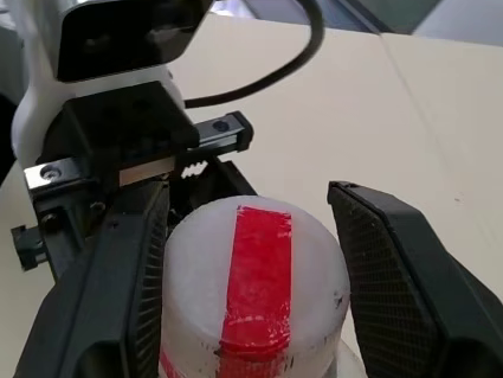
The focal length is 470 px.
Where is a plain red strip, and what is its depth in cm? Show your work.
Position in the image: (253, 343)
Opposite edges: (227, 297), (290, 305)
Size in pixels = √((290 − 227)² + (305 − 297)²) = 64 px
Physical size ≈ 1.1 cm
Distance = focal length × physical size / size in pixels = 470 × 1.1 / 64 = 8.1 cm
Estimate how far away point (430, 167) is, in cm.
42.0
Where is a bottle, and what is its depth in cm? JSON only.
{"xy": [257, 365], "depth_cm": 7.8}
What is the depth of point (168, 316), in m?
0.087
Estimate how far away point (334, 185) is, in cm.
10.5
